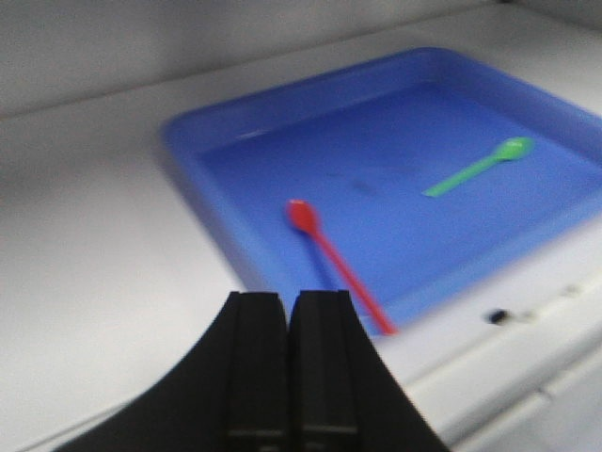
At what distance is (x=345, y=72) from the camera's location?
1.503 ft

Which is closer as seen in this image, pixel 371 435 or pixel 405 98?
pixel 371 435

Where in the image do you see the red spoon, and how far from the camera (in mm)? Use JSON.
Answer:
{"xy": [336, 264], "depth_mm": 279}

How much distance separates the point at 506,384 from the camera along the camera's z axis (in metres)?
0.247

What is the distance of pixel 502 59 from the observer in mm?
550

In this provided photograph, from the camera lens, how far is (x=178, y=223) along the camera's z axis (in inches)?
13.25

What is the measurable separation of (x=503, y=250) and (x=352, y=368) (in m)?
0.215

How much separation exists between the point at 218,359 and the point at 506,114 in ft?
1.406

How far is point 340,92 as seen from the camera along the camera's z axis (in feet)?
1.498

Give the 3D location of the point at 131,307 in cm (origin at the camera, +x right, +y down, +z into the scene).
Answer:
(-9.7, 6.1, 28.2)

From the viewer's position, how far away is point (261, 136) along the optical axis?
0.420 meters

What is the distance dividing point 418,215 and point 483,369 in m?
0.118

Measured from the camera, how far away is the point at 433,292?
0.812 feet

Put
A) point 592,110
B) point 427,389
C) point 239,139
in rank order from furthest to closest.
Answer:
point 592,110 → point 239,139 → point 427,389

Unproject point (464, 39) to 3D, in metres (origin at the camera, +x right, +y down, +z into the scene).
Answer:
(0.224, -0.217, 0.601)

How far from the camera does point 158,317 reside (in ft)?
0.902

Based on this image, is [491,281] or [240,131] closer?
[491,281]

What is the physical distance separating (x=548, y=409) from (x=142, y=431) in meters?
0.343
